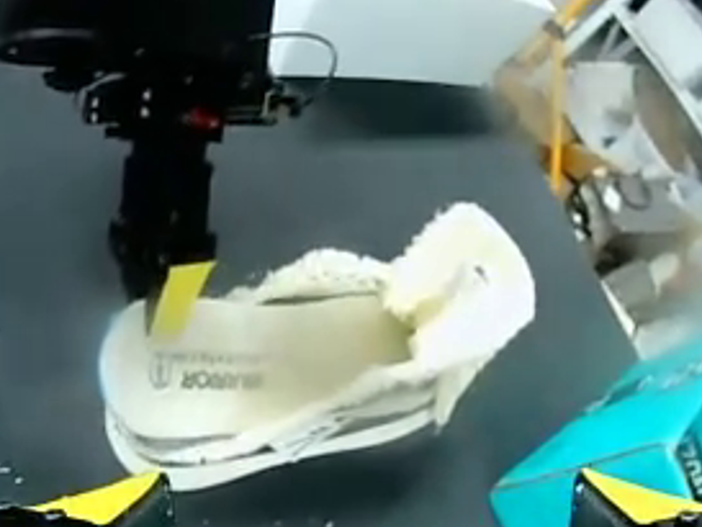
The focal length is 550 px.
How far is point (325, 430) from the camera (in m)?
0.281
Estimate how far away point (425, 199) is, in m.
0.485
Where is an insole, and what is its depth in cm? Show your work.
Position in the image: (248, 363)
Opposite edges: (252, 305), (260, 425)
Apparent span = √((260 - 252)² + (425 - 305)²) = 120 px
True span ≈ 6.1 cm
Distance from the camera = focal length · true span / apparent span = 550 · 6.1 / 120 = 28.0 cm
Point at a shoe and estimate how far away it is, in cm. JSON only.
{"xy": [356, 350], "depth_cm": 29.9}
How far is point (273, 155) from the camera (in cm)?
41.7
